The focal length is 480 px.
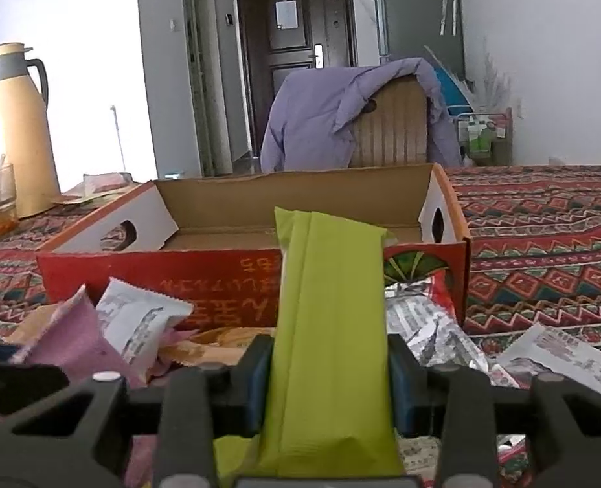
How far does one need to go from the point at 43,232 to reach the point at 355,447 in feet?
2.229

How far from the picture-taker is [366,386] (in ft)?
0.368

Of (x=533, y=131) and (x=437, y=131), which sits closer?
(x=437, y=131)

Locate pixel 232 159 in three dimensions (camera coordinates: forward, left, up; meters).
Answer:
(4.326, 0.627, 0.766)

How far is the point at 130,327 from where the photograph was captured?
0.851 ft

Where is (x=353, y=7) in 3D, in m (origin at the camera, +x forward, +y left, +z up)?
(4.350, -0.499, 2.343)

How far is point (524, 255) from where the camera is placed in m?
0.418

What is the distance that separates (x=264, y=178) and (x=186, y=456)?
1.559 ft

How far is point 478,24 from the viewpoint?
237.1cm

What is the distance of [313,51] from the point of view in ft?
15.051

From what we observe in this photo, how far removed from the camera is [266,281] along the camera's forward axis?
31.4 centimetres

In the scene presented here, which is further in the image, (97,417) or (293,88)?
(293,88)

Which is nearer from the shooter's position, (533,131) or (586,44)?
(586,44)

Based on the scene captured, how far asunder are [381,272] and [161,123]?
311.5 centimetres

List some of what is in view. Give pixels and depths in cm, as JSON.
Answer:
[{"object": "green packet", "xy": [327, 314], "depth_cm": 13.1}, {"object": "box", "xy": [171, 276], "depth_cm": 32.5}]

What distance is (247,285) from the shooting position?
1.041ft

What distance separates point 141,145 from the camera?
2871 mm

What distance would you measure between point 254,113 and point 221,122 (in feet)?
2.592
